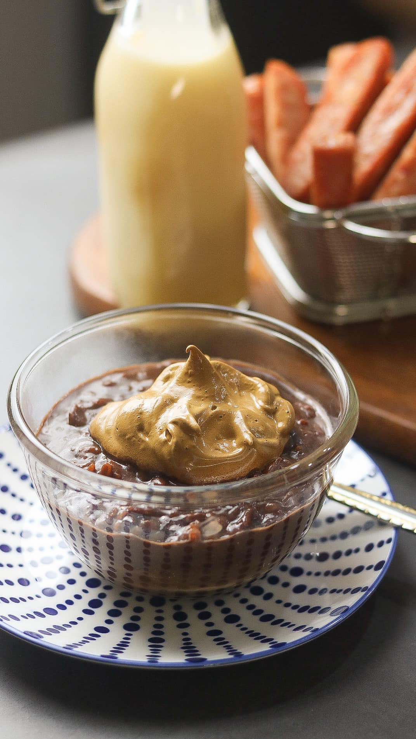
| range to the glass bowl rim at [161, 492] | 396 millimetres |
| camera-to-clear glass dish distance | 409 millimetres |
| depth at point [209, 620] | 425 millimetres |
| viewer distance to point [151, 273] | 589 millimetres |
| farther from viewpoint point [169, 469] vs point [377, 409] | Point [377, 409] |
